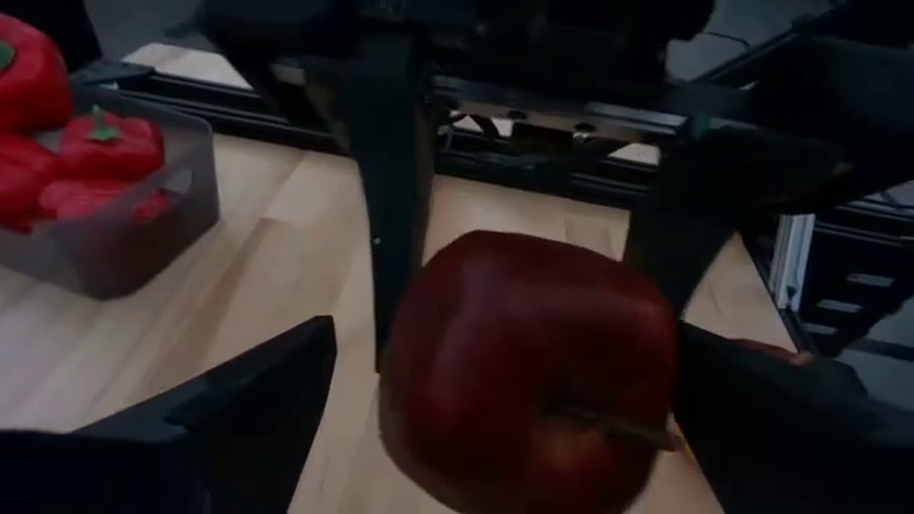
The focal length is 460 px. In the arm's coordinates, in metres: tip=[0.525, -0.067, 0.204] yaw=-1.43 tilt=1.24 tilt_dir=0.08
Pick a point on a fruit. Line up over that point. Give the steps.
Fruit: at (529, 364)
Going straight down, the gripper lands at: (503, 342)
Error right in the picture ≈ 0.000 m
Error up in the picture ≈ -0.019 m
Picture right, in the arm's axes = (cos(yaw), sin(yaw)) = (cos(-1.43), sin(-1.43)) = (0.140, -0.990)
Picture up, in the arm's axes = (-sin(yaw), cos(yaw)) = (0.990, 0.140)
Move = error right × picture right + error up × picture up = 0.000 × (0.140, -0.990) + (-0.019) × (0.990, 0.140) = (-0.019, -0.003) m
Target = tip + move = (0.525, -0.067) + (-0.019, -0.003) = (0.506, -0.070) m
Distance to move = √((-0.019)² + (-0.003)²) = 0.019 m
Already lined up (within 0.02 m)? 0.019 < 0.02, so yes
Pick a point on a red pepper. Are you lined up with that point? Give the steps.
Red pepper: at (112, 147)
Going straight down, the gripper lands at: (503, 342)
Error right in the picture ≈ -0.250 m
Error up in the picture ≈ 0.235 m
Picture right, in the arm's axes = (cos(yaw), sin(yaw)) = (cos(-1.43), sin(-1.43)) = (0.140, -0.990)
Picture up, in the arm's axes = (-sin(yaw), cos(yaw)) = (0.990, 0.140)
Move = error right × picture right + error up × picture up = -0.250 × (0.140, -0.990) + 0.235 × (0.990, 0.140) = (0.198, 0.280) m
Target = tip + move = (0.525, -0.067) + (0.198, 0.280) = (0.723, 0.213) m
Distance to move = √(0.198² + 0.280²) = 0.343 m
Lined up (within 0.02 m)? 0.343 ≥ 0.02, so no
